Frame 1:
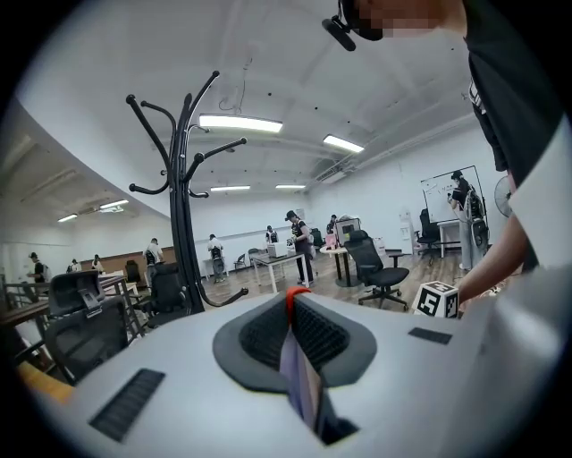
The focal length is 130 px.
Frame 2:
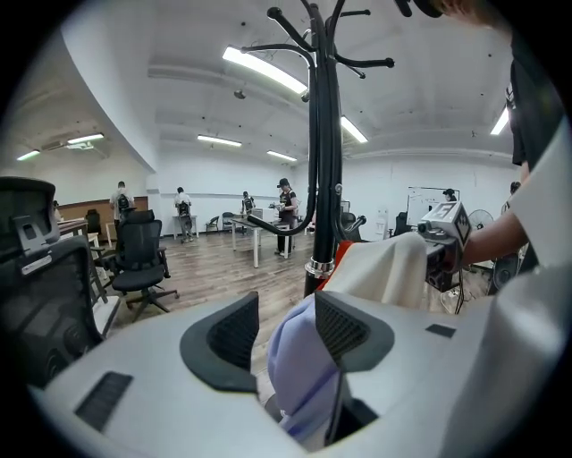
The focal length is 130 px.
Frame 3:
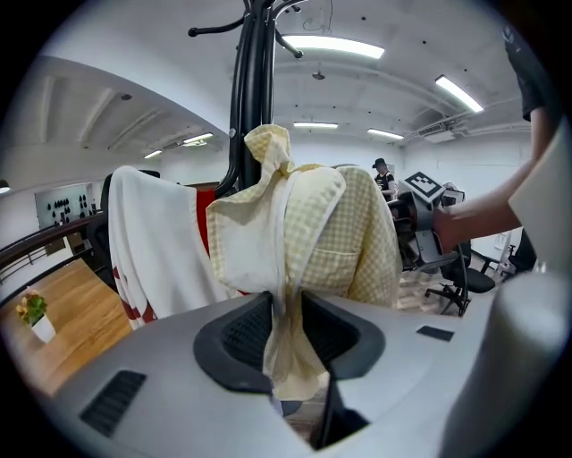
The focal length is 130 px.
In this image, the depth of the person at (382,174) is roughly 202 centimetres.
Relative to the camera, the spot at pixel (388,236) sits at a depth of 12 centimetres.
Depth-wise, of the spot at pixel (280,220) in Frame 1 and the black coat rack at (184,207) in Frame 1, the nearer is the black coat rack at (184,207) in Frame 1.
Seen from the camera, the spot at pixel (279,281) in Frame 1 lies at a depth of 323 centimetres.
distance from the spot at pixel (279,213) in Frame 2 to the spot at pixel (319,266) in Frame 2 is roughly 264 centimetres
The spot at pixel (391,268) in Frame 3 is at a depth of 12 centimetres.
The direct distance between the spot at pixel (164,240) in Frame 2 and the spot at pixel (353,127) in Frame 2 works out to 575 centimetres.
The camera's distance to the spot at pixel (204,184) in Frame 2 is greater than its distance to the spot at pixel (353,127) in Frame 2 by 176 centimetres.
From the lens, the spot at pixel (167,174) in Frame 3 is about 480 centimetres away.
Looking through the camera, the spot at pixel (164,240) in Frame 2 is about 326 centimetres away.
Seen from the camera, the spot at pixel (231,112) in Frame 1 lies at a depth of 191 centimetres.
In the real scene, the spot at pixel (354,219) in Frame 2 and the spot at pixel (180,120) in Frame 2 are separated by 467 centimetres, point to point.
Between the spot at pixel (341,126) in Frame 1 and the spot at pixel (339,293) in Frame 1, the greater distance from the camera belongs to the spot at pixel (341,126) in Frame 1.
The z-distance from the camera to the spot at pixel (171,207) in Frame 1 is 27 centimetres.
